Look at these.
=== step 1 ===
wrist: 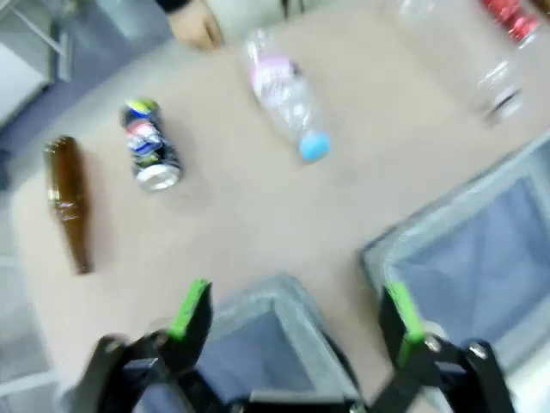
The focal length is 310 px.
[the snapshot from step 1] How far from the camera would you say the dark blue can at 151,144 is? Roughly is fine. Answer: Around 0.34 m
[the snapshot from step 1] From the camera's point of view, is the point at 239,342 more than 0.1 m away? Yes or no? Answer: Yes
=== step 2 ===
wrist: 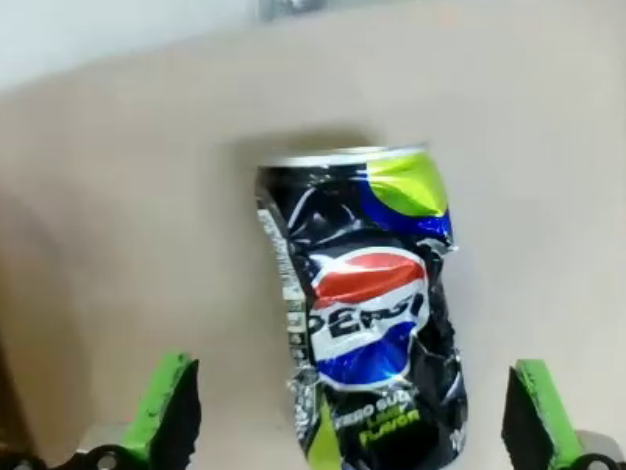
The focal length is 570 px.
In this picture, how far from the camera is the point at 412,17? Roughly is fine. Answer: Around 0.18 m
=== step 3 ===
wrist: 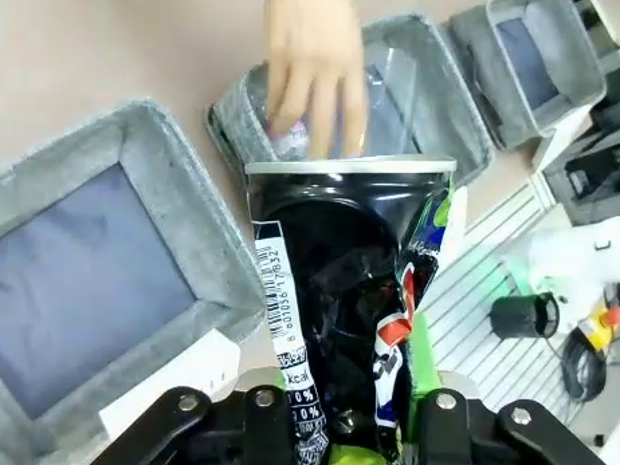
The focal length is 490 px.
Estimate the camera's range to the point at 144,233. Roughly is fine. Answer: Around 0.46 m
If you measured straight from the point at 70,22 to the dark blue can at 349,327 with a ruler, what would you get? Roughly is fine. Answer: Around 0.51 m
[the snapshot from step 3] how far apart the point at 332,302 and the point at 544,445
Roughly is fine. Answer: Around 0.06 m
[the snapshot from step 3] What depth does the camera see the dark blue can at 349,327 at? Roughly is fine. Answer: Around 0.11 m
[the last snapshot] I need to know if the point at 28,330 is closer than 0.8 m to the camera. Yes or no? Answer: Yes
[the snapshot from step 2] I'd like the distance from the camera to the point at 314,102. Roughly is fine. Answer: Around 0.18 m
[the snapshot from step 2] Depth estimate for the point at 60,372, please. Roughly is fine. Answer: Around 0.18 m
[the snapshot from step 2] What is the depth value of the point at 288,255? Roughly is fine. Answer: Around 0.15 m
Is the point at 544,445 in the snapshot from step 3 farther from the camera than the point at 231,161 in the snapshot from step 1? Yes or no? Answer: No
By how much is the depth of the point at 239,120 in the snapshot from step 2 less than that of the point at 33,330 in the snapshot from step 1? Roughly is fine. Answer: 1.00 m
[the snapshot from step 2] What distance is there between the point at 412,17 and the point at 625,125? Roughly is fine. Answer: Around 0.10 m
